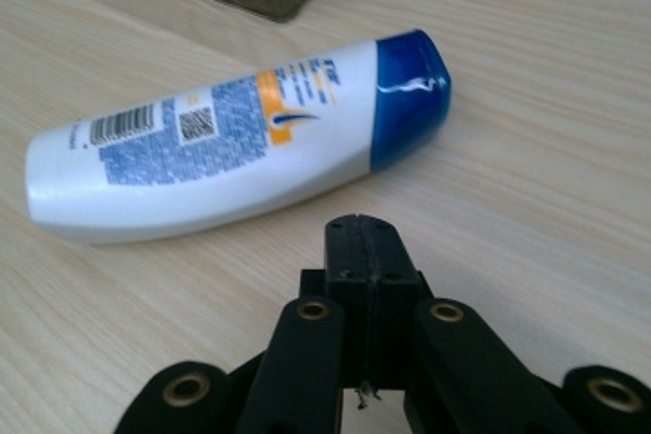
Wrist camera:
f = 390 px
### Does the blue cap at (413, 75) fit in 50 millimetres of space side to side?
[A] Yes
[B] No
[A] Yes

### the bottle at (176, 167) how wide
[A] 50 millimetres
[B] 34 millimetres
[A] 50 millimetres

